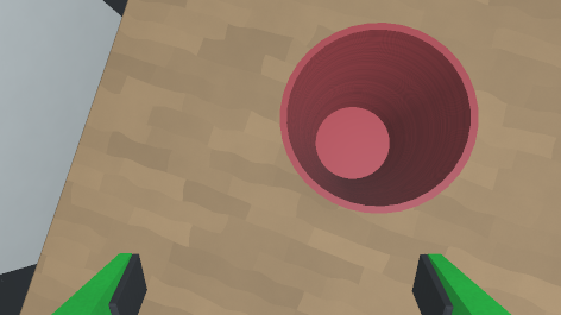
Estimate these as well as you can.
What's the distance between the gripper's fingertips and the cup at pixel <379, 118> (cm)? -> 17.8
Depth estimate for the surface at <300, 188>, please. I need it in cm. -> 27.4
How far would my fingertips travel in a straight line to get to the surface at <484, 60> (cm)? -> 23.0
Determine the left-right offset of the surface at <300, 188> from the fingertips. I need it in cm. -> right: 1.8
